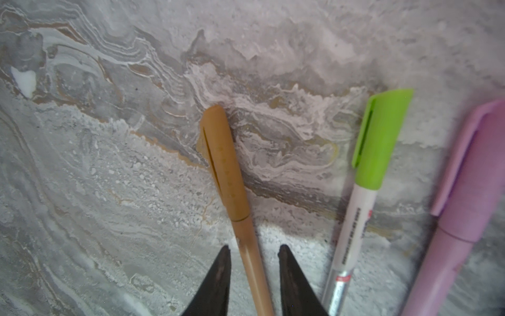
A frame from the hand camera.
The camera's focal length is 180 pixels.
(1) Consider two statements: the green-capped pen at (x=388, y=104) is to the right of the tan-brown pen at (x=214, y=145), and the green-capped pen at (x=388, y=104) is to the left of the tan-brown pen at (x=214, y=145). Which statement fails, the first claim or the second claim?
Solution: the second claim
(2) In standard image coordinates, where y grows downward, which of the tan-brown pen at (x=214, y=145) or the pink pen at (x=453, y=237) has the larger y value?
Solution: the pink pen
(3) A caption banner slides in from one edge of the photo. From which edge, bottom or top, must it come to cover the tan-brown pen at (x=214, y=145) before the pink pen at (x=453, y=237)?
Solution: top
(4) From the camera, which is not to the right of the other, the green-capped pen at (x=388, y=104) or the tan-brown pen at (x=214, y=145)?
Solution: the tan-brown pen
